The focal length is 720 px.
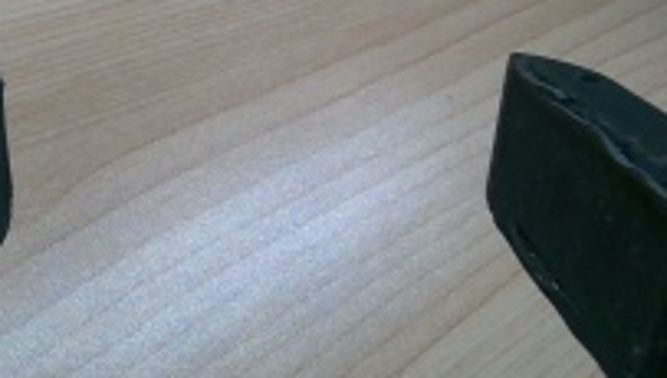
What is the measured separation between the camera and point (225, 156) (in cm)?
17.9

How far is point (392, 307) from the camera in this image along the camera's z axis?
0.17 m

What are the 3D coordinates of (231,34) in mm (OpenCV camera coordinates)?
(-29, -44, 201)

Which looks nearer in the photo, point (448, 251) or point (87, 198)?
point (87, 198)

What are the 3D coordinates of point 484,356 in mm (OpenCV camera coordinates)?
(32, 37, 172)

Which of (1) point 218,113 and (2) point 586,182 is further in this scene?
(1) point 218,113

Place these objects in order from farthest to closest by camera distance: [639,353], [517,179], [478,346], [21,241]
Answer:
[478,346]
[21,241]
[517,179]
[639,353]

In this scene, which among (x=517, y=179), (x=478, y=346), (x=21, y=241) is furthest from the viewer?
(x=478, y=346)

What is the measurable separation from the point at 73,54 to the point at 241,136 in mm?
50

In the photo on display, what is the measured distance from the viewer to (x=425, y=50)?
221 mm

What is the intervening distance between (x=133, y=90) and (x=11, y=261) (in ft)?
0.18

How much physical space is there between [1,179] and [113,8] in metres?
0.11

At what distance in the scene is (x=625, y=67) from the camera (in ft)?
0.80

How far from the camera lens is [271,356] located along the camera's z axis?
15.6 centimetres

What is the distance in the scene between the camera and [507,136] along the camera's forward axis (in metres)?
0.11

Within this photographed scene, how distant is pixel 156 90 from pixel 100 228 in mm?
43

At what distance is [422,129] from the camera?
203 mm

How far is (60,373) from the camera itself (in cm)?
14.0

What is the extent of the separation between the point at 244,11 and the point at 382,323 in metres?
0.10

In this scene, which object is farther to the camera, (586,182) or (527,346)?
(527,346)

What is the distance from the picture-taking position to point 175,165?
0.568 ft

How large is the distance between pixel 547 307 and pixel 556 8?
11.3 cm

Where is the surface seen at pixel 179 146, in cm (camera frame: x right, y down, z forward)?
(-3.9, -1.1, 17.6)
